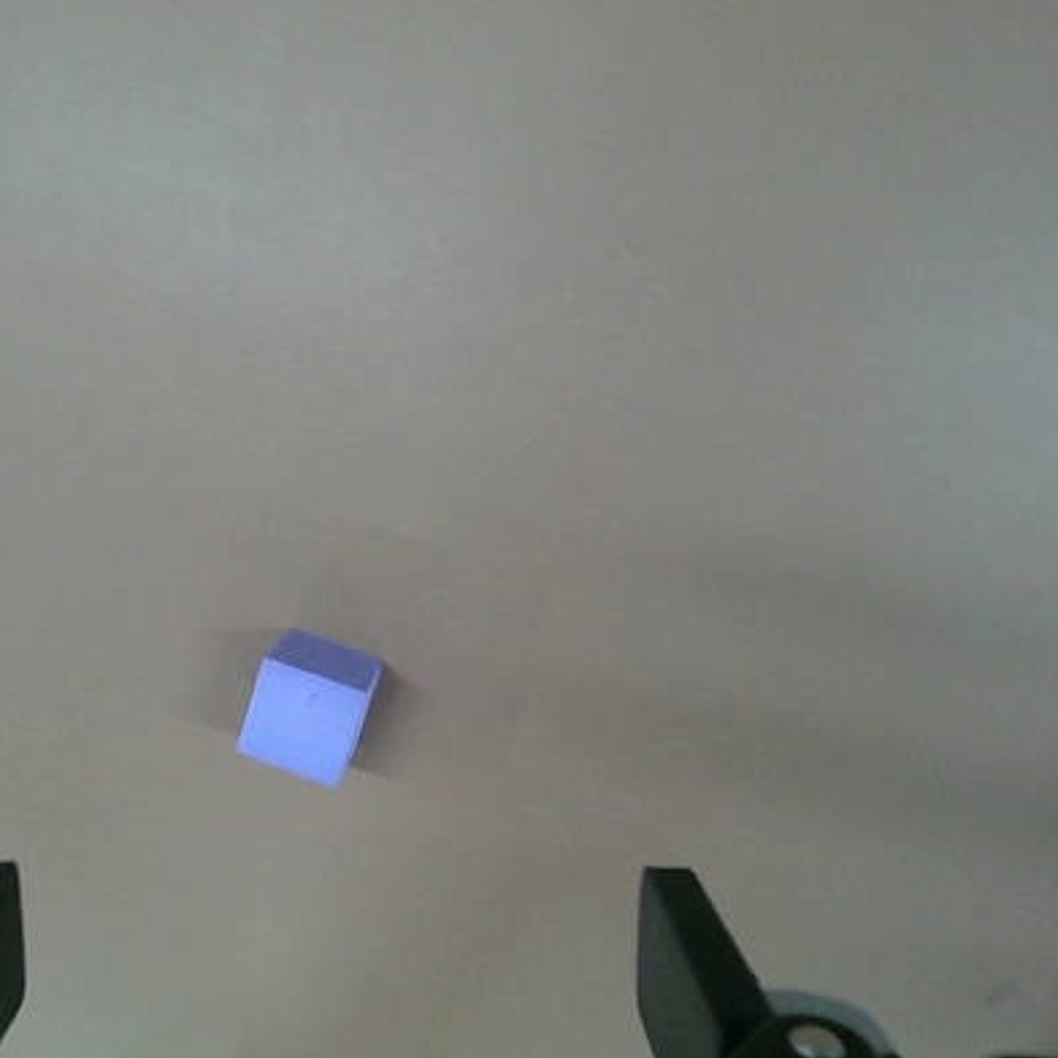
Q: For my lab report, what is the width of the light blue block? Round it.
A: 0.06 m
